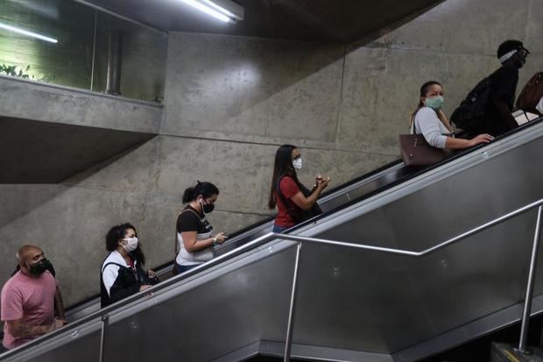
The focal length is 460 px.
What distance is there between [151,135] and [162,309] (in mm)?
3587

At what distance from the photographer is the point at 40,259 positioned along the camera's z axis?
11.7 feet

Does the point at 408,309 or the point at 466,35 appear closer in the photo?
the point at 408,309

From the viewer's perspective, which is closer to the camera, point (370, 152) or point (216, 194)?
point (216, 194)

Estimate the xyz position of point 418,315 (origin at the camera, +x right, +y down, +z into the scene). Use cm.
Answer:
(82, 76, 256)

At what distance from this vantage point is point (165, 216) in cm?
594

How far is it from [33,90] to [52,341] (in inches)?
109

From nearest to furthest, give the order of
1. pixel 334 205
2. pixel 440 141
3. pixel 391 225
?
pixel 391 225, pixel 440 141, pixel 334 205

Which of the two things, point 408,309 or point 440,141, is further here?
point 440,141

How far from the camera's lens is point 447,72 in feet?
18.0

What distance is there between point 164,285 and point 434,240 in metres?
1.53

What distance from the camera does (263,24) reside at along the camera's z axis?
5.12m

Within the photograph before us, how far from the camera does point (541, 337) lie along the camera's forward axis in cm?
247

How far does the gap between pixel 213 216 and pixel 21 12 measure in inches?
120

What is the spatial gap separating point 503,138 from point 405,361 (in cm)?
142

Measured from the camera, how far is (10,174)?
5.54 meters

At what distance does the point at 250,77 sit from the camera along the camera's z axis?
19.0 feet

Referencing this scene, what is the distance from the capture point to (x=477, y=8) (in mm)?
5449

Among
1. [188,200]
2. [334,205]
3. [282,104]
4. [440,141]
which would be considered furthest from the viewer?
[282,104]

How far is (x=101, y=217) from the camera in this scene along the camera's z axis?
19.8 feet

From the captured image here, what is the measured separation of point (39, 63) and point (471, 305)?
4.49 m

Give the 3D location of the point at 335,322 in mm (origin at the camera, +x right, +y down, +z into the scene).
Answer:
(372, 814, 2633)

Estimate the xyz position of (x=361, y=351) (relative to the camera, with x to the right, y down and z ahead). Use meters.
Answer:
(0.52, 0.98, 2.64)
